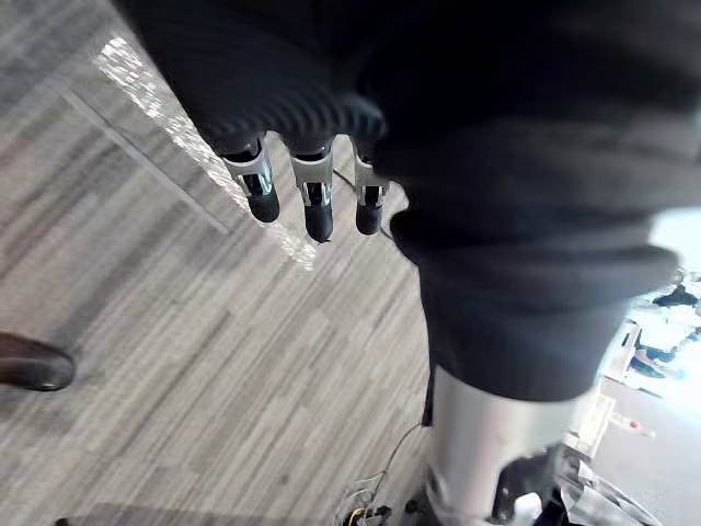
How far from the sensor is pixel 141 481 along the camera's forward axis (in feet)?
2.175

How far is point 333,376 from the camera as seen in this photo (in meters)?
1.009

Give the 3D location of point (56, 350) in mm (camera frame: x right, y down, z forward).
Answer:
(-467, 119, 508)

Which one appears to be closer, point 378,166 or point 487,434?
point 378,166

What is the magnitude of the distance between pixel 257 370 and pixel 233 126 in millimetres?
798

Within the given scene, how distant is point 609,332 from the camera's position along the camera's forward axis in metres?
0.072

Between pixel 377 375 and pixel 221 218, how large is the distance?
2.623 feet

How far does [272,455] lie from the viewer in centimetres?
91.2

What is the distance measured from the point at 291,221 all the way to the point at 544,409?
71.1 centimetres

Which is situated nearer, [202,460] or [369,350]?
[202,460]

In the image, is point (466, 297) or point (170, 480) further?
point (170, 480)

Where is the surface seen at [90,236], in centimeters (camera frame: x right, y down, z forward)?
(-40.5, -5.5, 49.8)

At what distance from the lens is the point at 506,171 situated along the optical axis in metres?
0.050

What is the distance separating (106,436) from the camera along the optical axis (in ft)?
1.948

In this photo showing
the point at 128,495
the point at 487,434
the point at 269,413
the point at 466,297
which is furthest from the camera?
the point at 269,413

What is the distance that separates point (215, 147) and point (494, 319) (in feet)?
0.323

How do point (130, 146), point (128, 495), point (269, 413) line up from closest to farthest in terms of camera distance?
point (130, 146) → point (128, 495) → point (269, 413)

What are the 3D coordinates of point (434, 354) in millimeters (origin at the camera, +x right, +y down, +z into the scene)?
(19, 20, 82)

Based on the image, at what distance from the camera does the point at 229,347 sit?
0.726m

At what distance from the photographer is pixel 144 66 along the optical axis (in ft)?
1.598

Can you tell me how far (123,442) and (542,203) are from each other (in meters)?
0.803

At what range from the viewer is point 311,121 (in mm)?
71

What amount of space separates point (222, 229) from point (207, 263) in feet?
0.235
